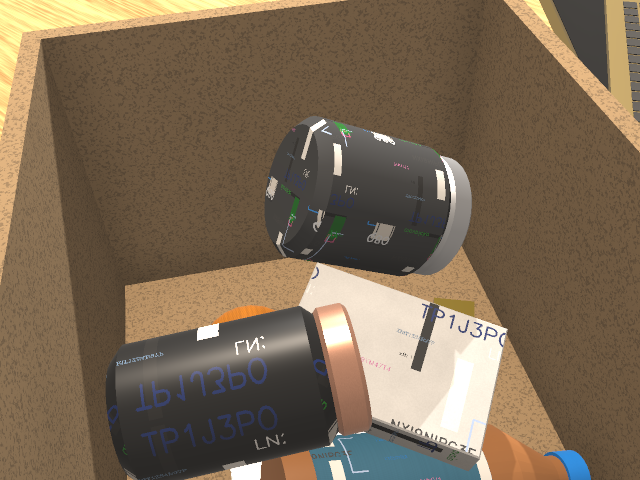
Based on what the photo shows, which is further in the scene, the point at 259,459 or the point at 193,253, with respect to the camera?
the point at 193,253

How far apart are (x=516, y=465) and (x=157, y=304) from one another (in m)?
0.30

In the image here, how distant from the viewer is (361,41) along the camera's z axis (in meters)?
0.45

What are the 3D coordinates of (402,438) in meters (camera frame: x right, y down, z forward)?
(0.041, 0.099, 0.348)

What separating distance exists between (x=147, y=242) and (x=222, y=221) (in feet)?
0.20

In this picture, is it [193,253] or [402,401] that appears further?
[193,253]

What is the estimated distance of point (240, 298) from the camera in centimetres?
54.7

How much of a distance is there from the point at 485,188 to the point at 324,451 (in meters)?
0.24

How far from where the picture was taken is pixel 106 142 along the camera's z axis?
46.6 centimetres

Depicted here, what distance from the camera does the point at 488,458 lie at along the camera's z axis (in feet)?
1.18

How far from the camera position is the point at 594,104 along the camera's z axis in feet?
1.13

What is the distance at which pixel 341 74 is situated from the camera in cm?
46.8

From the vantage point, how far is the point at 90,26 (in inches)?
16.47

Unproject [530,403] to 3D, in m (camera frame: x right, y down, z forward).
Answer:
(0.143, 0.111, 0.471)

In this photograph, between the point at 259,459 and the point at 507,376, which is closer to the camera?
the point at 259,459

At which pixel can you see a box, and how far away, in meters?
[418, 365], 0.359 meters

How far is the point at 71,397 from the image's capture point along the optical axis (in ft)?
1.13

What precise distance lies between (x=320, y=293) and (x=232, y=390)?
0.348ft
